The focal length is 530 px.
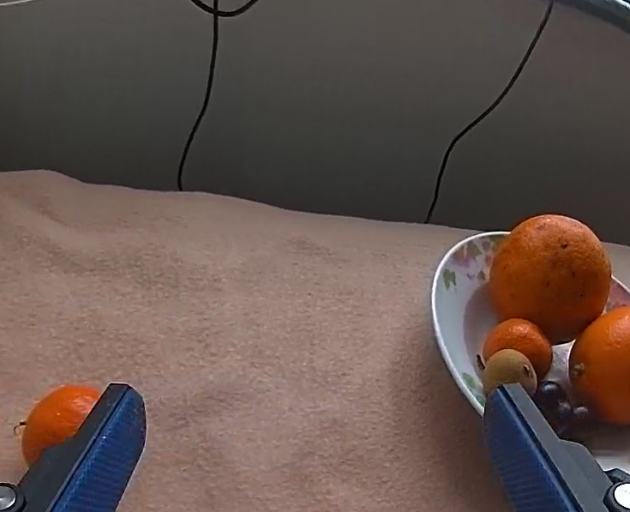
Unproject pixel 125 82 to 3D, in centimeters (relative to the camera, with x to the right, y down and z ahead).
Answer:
(-15.3, -13.9, 38.9)

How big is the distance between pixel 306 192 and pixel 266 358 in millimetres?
267

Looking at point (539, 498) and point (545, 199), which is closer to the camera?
point (539, 498)

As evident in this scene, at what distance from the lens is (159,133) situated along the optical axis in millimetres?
422

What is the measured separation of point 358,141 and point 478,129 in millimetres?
118

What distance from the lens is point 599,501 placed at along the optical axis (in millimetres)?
70

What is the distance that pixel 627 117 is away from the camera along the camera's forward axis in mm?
491

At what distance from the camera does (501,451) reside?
10.3 centimetres

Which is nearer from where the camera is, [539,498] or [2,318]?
[539,498]

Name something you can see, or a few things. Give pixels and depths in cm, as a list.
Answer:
- mandarin (56, 420): 15.4 cm
- worktop (281, 331): 25.5 cm

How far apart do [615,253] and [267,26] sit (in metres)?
0.346

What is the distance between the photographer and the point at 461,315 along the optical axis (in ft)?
0.884

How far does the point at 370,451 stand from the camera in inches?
8.50

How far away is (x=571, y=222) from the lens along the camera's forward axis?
0.264m

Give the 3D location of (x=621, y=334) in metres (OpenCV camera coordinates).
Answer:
(0.153, 0.040, 0.230)

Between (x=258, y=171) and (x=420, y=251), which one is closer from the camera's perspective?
(x=420, y=251)

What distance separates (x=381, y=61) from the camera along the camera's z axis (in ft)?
1.352

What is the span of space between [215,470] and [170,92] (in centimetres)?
31.0
